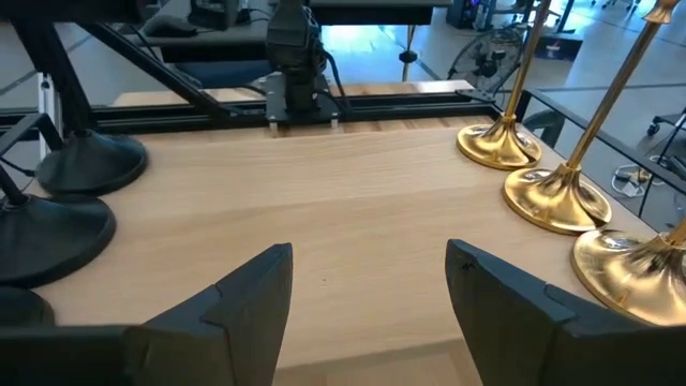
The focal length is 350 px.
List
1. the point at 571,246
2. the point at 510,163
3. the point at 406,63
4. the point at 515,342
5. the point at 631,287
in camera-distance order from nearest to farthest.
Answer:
the point at 515,342 < the point at 631,287 < the point at 571,246 < the point at 510,163 < the point at 406,63

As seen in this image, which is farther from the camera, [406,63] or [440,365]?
[406,63]

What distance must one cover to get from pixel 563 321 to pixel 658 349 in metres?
0.016

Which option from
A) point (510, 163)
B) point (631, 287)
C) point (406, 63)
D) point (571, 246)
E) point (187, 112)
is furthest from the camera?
point (406, 63)

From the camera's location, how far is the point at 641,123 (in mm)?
2633

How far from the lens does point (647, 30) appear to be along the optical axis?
0.558 feet

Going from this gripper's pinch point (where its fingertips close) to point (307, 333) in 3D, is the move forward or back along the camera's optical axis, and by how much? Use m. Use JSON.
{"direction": "forward", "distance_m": 0.052}

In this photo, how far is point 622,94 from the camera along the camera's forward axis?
304.9 cm

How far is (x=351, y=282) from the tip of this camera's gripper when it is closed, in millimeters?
81

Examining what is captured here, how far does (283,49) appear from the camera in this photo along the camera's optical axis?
536 millimetres

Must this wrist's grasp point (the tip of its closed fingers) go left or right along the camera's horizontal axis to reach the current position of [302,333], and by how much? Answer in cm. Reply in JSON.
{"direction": "left", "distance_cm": 2.8}

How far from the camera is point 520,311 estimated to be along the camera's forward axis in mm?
71

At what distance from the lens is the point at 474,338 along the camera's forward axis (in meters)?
0.090

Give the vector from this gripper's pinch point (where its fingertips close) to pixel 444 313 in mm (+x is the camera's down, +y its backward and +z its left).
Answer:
(40, -63, -41)

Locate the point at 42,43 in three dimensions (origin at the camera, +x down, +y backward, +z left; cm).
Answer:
(-21.1, -48.0, 41.5)

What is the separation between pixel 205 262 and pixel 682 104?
13.357 feet

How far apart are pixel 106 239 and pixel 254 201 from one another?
0.088m

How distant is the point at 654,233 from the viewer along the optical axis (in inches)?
8.66

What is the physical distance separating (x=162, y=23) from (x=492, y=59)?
2402mm

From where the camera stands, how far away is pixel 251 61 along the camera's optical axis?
89.6cm

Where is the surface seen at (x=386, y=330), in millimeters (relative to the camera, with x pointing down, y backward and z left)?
(64, -164, -22)

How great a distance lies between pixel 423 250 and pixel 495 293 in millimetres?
127

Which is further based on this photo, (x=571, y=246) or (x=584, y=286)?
(x=571, y=246)

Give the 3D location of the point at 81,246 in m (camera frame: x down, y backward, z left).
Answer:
(0.027, -0.185, 0.138)

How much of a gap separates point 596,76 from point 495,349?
429.2 centimetres

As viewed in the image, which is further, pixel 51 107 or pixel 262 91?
pixel 262 91

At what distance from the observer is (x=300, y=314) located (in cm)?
16.9
